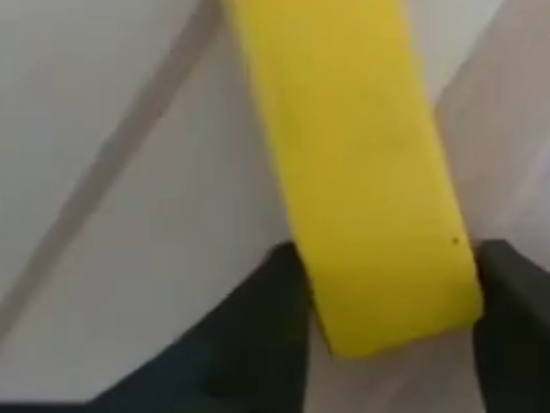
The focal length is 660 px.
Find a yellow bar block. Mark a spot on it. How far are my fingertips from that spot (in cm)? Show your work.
Where the fingertips would meet: pixel (385, 275), depth ≈ 10.9 cm
Yellow bar block: pixel (344, 98), depth ≈ 9.3 cm
Forward = object depth − fingertip depth = 9.3 − 10.9 = -1.6 cm
Right of the fingertips ≈ -0.7 cm
Down from the fingertips ≈ -2.8 cm
Straight-line distance = √(forward² + right² + down²) = √((-1.6)² + (-0.7)² + (-2.8)²) = 3.3 cm
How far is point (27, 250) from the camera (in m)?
0.117
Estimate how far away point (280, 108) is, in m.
0.093
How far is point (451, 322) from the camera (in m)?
0.094
